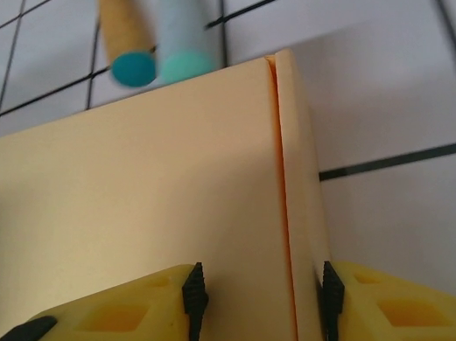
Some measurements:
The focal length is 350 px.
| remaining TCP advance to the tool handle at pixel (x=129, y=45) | 121 mm. |
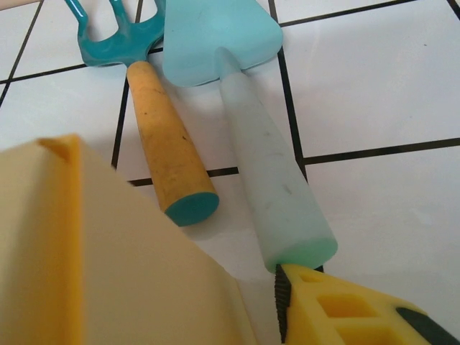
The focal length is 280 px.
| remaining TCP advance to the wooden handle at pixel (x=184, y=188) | 32 mm. |
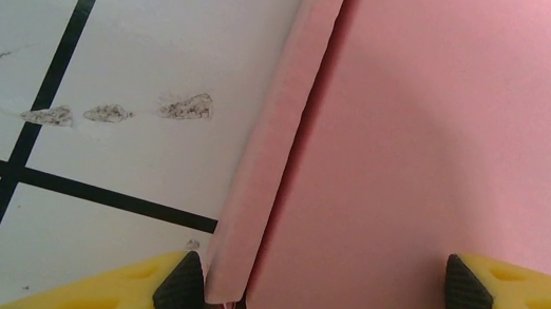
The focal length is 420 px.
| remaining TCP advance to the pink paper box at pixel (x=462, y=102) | 21 mm. |
